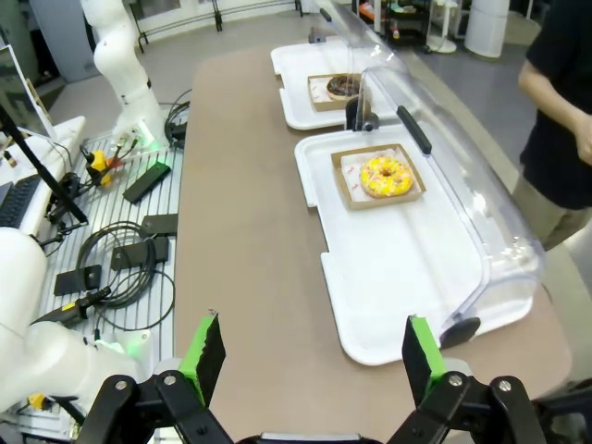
What's the depth to pixel [515, 110]? (in centimetres)
213.1 centimetres

Let me know the depth of pixel [417, 20]. (in centimetres)
269.1 centimetres

Report the depth value at pixel [345, 72]. (in centimetres)
85.8 centimetres

Tell me the distance from the camera to pixel [472, 268]. (in centimetres)
48.2 centimetres

For the log: distance between pixel [345, 72] and pixel [558, 268]? (in centimetres)
144.1 centimetres

Kindly provide the distance between pixel [515, 110] and pixel [55, 167]. (in centimetres)
290.2 centimetres

